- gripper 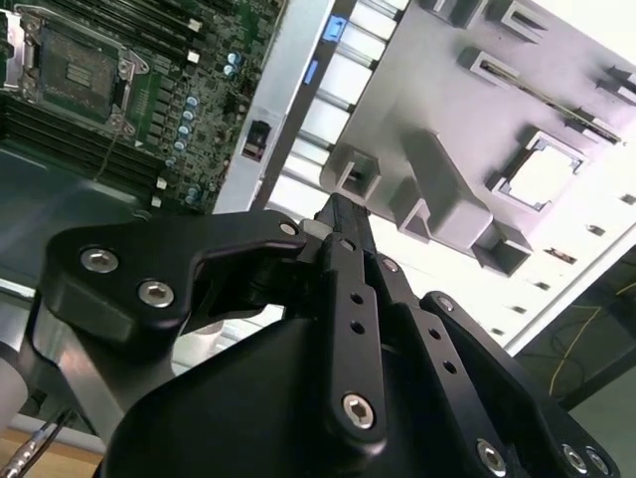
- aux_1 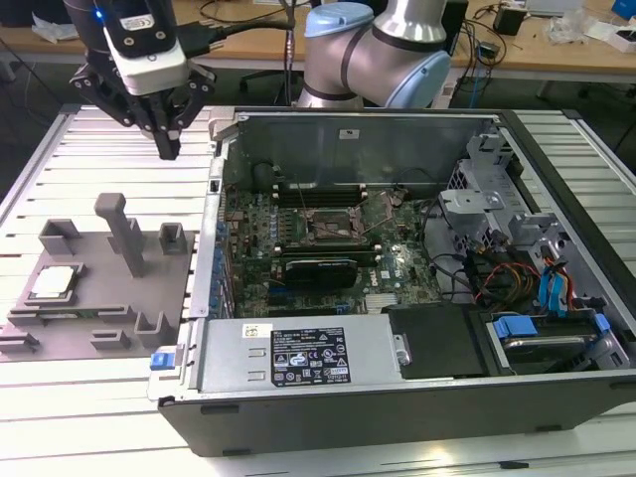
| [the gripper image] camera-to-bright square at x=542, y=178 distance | 34.7cm. |
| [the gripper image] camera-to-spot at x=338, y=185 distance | 33.5cm. |
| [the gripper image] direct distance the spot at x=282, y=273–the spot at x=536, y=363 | 191.9cm. |
